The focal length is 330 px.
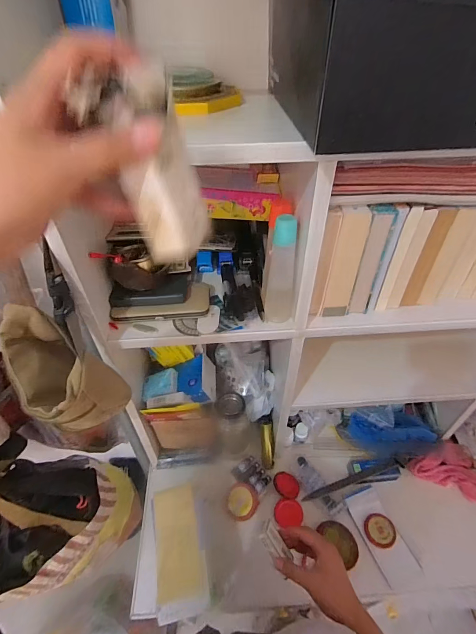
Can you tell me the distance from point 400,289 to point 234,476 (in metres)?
0.550

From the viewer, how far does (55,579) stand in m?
0.621

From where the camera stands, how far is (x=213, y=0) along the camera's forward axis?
0.457 meters

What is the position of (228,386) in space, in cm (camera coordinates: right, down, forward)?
(-2.0, 15.6, 74.0)

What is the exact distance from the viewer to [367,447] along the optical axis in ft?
2.671

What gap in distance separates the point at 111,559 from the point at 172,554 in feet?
2.701

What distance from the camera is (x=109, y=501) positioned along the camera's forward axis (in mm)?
680

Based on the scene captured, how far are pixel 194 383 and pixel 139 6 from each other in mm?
614

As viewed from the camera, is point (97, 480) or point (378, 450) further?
point (378, 450)

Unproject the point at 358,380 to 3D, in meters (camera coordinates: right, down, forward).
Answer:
(0.285, 0.151, 0.776)

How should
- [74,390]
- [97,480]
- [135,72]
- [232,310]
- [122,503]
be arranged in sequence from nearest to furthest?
[135,72], [74,390], [232,310], [97,480], [122,503]

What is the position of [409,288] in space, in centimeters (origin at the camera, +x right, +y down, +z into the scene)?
(26.9, -4.4, 51.4)

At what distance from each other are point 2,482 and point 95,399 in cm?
30.2

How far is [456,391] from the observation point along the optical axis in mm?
675

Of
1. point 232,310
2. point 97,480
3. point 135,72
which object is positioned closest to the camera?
point 135,72

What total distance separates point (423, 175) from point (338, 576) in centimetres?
54.9

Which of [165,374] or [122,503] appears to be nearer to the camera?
[165,374]

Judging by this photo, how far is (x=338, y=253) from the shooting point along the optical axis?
447 millimetres

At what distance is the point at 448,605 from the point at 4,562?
131.7 cm

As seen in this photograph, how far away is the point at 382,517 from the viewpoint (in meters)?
0.697

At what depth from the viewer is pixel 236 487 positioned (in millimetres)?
746

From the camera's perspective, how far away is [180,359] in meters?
0.706

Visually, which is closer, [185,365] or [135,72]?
[135,72]
